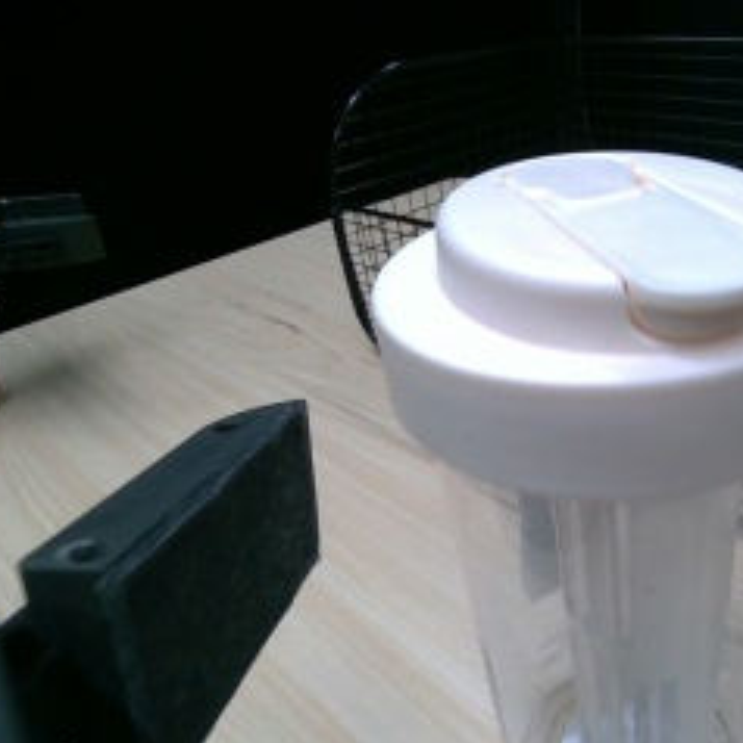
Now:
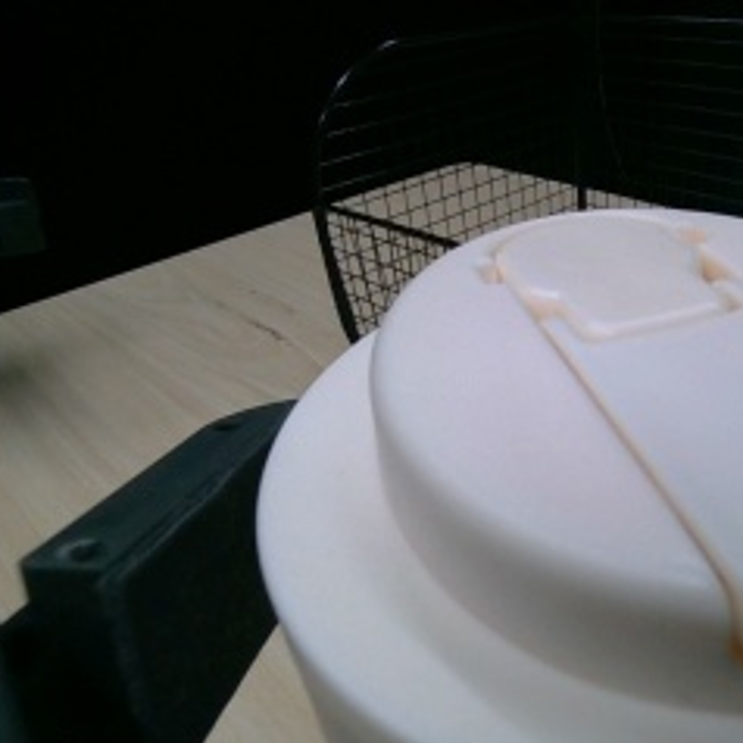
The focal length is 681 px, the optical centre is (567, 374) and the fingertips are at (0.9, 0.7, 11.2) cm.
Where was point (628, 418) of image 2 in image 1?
[580, 232]
